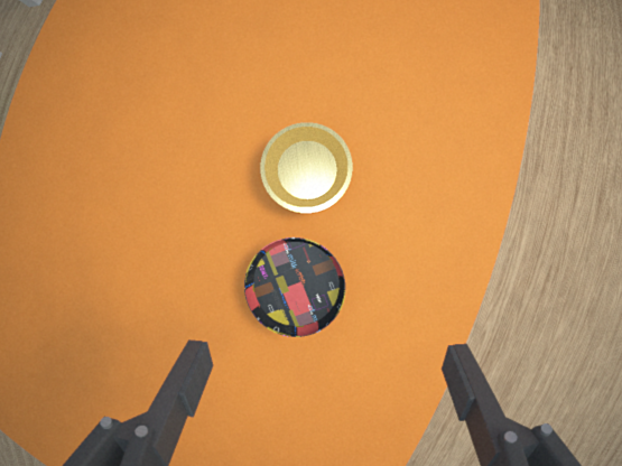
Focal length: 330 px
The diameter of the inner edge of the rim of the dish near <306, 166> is 10 cm.
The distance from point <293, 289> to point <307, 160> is 16 cm.
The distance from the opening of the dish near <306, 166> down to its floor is 2 cm.
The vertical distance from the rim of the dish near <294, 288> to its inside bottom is 2 cm.
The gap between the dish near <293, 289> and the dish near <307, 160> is 3 cm.
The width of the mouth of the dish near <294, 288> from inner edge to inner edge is 12 cm.
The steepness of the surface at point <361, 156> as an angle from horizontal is 0°.
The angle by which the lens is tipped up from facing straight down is 3°.
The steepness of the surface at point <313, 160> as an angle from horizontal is 0°.
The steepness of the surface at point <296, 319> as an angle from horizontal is 2°.
